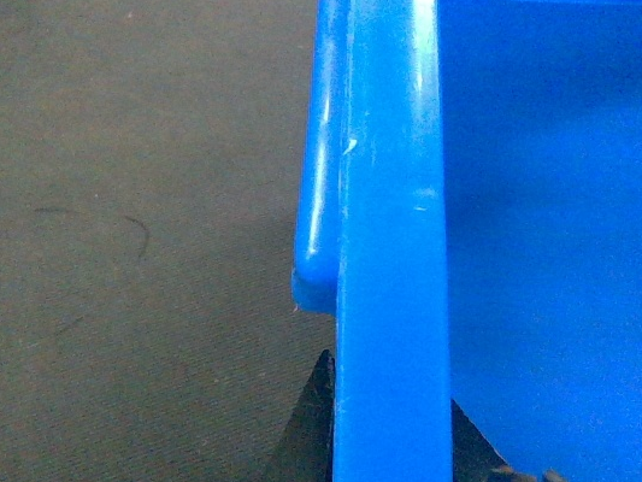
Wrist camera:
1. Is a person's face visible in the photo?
No, no face is visible.
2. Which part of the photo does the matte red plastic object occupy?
The plastic object is glossy blue, not red; it occupies the right side.
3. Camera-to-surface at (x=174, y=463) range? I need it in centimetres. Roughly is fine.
24
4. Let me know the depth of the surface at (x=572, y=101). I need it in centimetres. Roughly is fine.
27
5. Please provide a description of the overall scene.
A glossy blue plastic object, resembling the rim and wall of a bin or crate, fills the right side of the view. To its left lies a dark grey-brown surface with a few faint, curved marks. Dark, pointed shapes that may be gripper fingers appear at the bottom edge, partly hidden by the blue plastic.
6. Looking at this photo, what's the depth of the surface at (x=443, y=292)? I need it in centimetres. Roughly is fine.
7
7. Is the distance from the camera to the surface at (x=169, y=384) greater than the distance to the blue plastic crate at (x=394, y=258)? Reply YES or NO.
YES
